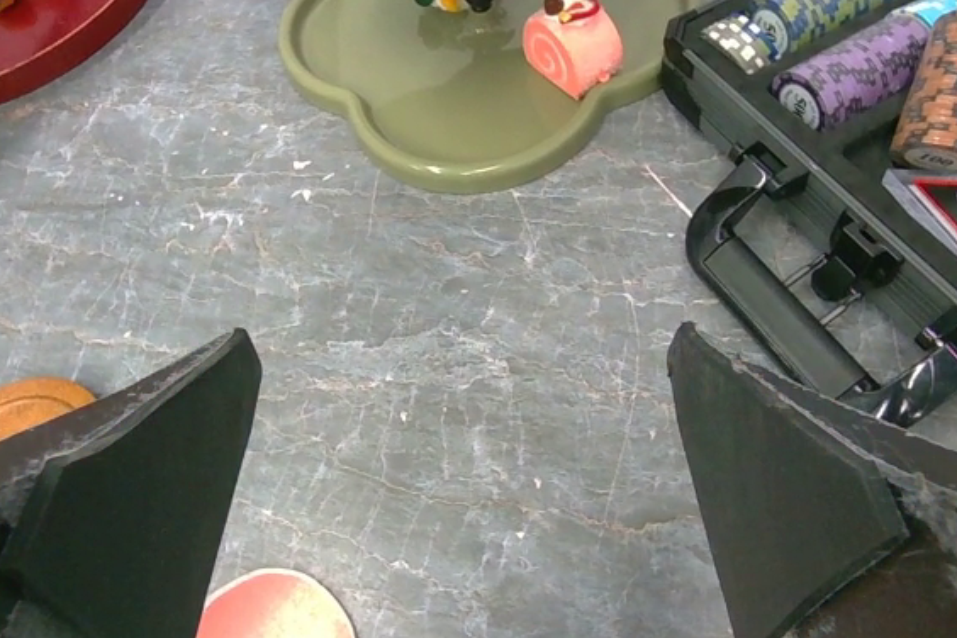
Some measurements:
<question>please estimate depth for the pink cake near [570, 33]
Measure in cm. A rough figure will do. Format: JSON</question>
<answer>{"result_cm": 42}</answer>
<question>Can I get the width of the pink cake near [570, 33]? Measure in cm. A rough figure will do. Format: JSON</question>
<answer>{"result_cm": 5}</answer>
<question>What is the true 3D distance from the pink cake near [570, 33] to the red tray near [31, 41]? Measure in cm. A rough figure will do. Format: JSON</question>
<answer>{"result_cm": 42}</answer>
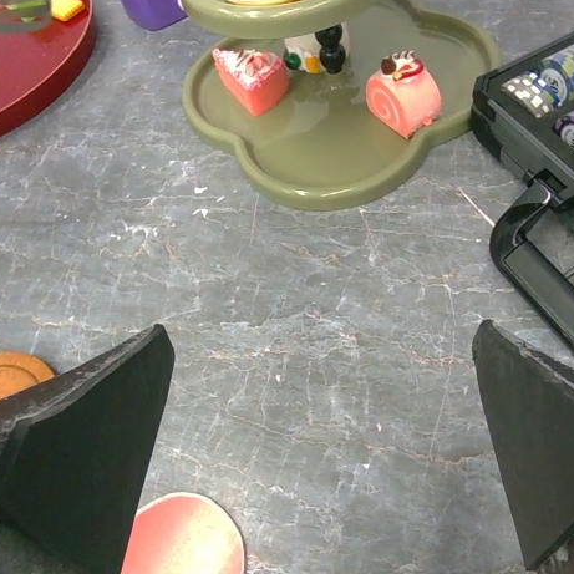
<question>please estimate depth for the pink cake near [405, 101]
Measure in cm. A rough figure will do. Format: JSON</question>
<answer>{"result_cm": 41}</answer>
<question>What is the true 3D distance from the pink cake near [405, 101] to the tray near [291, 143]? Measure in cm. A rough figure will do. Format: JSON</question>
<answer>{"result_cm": 10}</answer>
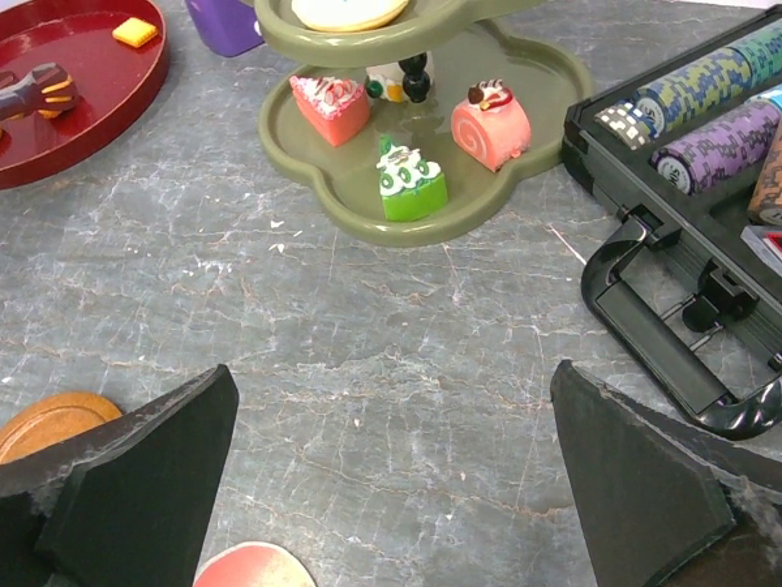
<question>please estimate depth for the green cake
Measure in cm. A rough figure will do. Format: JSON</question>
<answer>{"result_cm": 40}</answer>
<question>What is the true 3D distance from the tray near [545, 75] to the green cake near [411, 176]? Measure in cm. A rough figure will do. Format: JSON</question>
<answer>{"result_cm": 18}</answer>
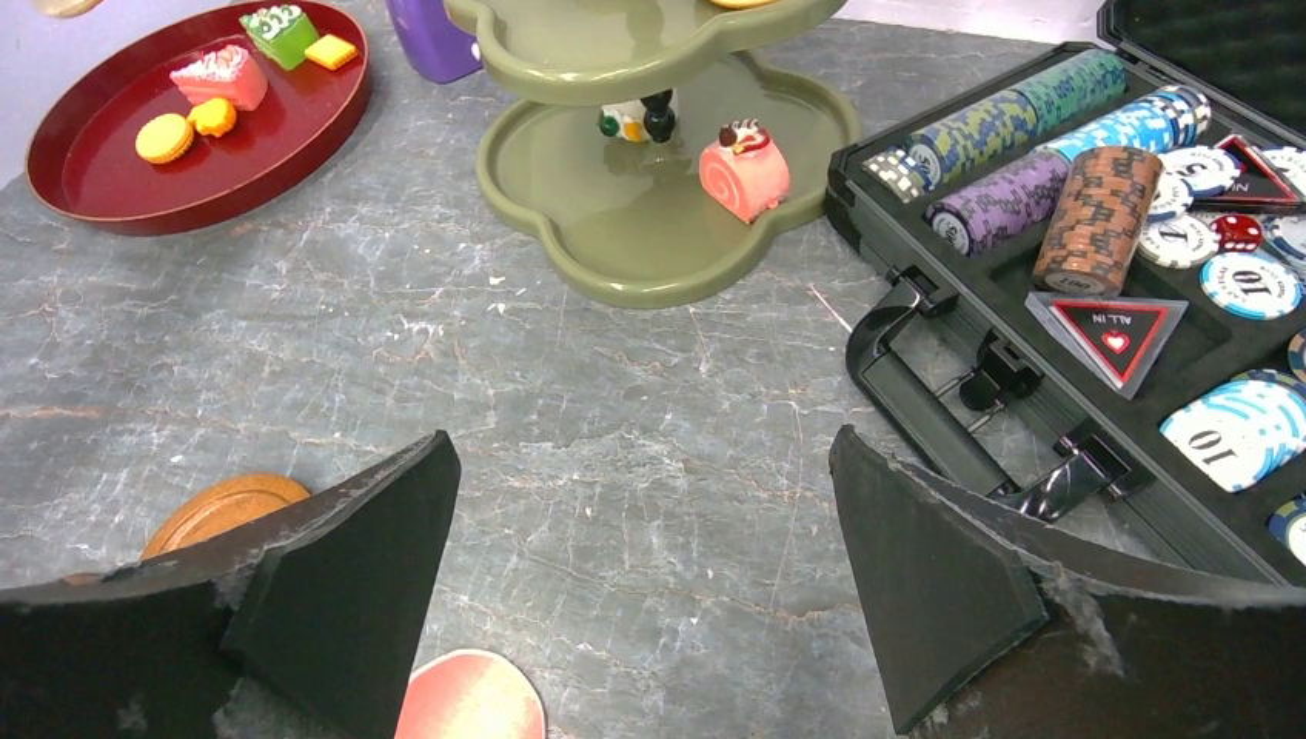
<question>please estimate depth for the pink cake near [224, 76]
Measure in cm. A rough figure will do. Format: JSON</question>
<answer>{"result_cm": 57}</answer>
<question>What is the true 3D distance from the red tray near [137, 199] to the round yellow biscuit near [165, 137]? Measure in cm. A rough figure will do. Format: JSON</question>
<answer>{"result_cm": 6}</answer>
